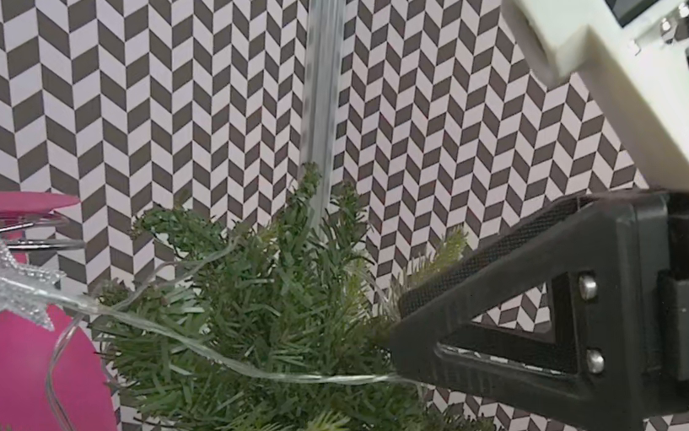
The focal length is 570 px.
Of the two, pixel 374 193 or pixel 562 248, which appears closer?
pixel 562 248

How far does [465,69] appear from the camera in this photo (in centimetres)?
70.2

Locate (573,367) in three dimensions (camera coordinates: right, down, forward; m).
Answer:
(0.070, 0.043, 0.160)

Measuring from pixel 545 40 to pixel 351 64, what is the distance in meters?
0.651

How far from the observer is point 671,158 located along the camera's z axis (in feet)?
0.478

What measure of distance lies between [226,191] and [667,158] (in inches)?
25.37

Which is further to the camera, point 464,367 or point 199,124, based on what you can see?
point 199,124

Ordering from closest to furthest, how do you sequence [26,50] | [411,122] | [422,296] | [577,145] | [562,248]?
[562,248] < [422,296] < [26,50] < [577,145] < [411,122]

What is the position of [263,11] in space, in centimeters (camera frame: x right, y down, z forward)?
(-8.9, -22.4, 73.6)

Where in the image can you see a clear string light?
[168, 330]

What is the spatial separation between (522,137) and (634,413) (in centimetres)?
56.8

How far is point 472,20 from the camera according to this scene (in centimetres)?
68.9

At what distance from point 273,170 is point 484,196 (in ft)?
0.945

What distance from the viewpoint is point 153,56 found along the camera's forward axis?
0.639 meters

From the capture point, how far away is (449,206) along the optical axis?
0.743m

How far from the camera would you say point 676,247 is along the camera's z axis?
142 millimetres

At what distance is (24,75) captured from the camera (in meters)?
0.552

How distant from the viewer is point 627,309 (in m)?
0.141
